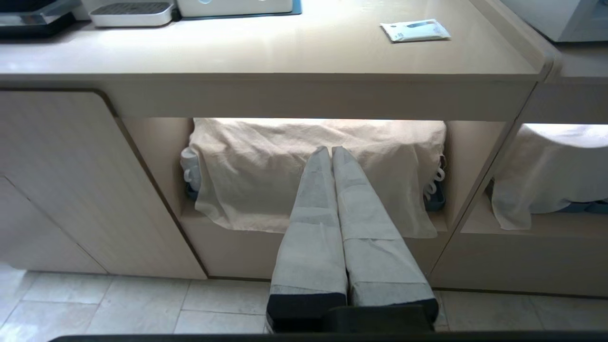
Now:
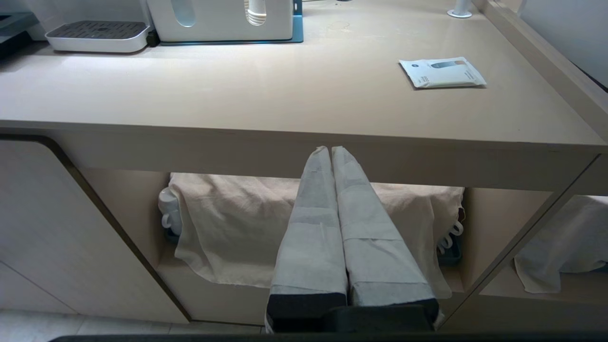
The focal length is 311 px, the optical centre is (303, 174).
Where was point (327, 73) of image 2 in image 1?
[321, 34]
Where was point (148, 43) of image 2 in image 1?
[172, 18]
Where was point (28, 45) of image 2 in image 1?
[71, 25]
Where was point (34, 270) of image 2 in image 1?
[74, 225]
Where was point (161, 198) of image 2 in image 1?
[183, 155]
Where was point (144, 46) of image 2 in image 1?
[169, 21]
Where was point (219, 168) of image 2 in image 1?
[236, 110]
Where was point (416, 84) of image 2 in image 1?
[393, 39]
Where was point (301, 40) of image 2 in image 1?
[300, 12]
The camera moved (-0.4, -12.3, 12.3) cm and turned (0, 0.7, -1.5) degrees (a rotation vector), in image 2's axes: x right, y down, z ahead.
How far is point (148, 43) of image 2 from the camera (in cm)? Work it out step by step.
Match in image 1: (172, 18)
Lens distortion: small
With the camera's turn undone = (172, 18) rotated by (0, -0.7, 1.5) degrees = (172, 14)
Disparity in y = 14 - 43 = -29 px
Pixels from centre = 14 - 174 = -160 px
Depth = (focal length * move down - pixels from centre * move ahead) / disparity = (311 * (-12.3) - (-160) * 12.3) / (-29) = (-3825.3 - (-1968)) / (-29) = -1857.3 / (-29) = 64.0 cm
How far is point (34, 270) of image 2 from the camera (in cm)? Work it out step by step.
Match in image 1: (74, 225)
Lens distortion: small
With the camera's turn undone = (74, 225) rotated by (0, -0.7, 1.5) degrees = (67, 219)
Disparity in y = 219 - 270 = -51 px
Pixels from centre = 219 - 174 = 45 px
Depth = (focal length * move down - pixels from centre * move ahead) / disparity = (311 * (-12.3) - 45 * 12.3) / (-51) = (-3825.3 - 553.5) / (-51) = -4378.8 / (-51) = 85.9 cm
